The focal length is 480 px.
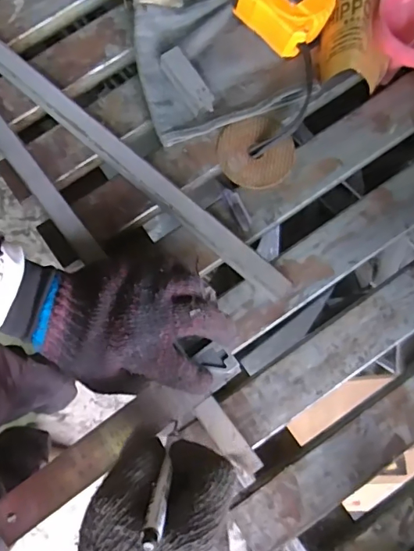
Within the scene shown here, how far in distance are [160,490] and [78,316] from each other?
14.1 centimetres

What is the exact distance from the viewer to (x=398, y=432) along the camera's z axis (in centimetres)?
42.8

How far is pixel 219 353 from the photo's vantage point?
40.6 cm

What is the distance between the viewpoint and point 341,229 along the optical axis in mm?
467

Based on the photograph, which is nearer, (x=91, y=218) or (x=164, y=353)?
(x=164, y=353)

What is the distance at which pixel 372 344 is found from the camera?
445 millimetres

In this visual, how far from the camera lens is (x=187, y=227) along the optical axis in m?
0.44

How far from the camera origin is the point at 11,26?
486 millimetres

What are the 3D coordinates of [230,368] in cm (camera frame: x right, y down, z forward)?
(1.9, 7.9, 40.3)

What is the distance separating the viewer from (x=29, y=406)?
947 millimetres

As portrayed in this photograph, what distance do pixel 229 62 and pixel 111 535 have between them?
0.43 meters

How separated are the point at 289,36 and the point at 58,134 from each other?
236mm

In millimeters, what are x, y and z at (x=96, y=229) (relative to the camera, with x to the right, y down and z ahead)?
(-105, -42, 450)

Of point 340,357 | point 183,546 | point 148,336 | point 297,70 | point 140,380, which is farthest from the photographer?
point 297,70

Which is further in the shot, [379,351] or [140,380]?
[379,351]

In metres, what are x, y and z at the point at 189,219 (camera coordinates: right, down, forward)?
(-0.017, -0.049, 0.437)

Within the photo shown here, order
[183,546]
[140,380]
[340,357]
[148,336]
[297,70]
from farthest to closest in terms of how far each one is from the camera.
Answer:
[297,70] → [340,357] → [140,380] → [148,336] → [183,546]

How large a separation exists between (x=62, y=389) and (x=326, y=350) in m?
0.76

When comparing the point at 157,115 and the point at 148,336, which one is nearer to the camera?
the point at 148,336

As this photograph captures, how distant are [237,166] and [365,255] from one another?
14.4cm

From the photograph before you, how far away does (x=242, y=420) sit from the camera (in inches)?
16.49

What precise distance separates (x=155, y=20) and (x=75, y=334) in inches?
12.56

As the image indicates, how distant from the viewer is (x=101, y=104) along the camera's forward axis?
47.3cm
